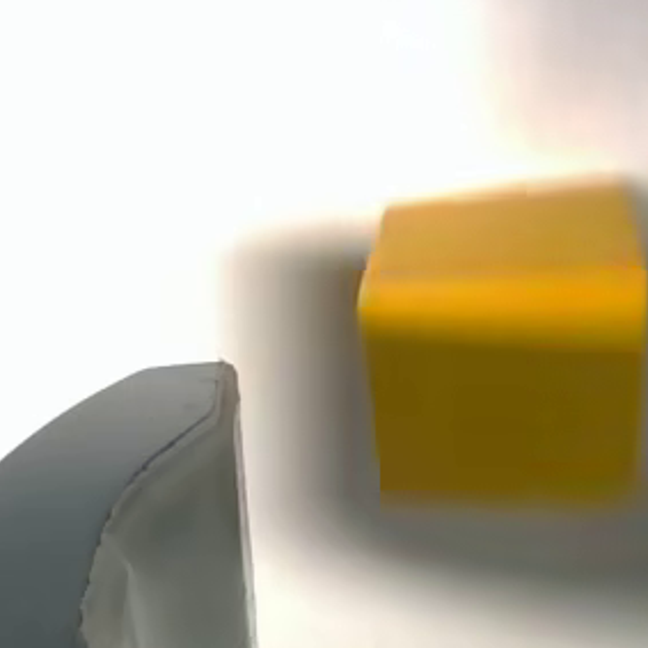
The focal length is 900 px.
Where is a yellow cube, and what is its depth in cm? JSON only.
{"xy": [504, 298], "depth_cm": 12.8}
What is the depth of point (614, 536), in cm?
19.4
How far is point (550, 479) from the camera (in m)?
0.141
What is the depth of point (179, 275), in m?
0.185
